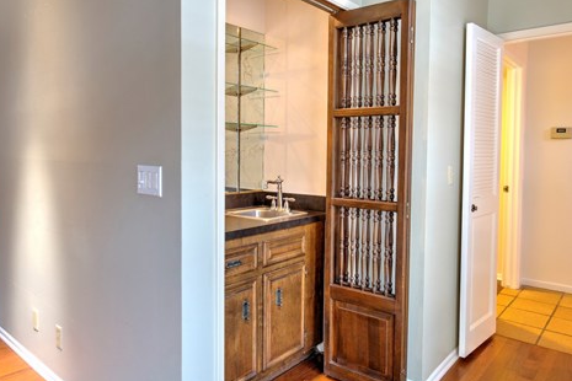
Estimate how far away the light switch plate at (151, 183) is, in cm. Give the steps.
Opposite edges: (149, 165), (149, 196)
Actual size ≈ 12.0 cm
Size in the image = 196 − 165 = 31 px
Focal length ≈ 430 px
Distance = focal length × actual size ÷ size in the image = 430 × 12.0 ÷ 31 = 166.5 cm
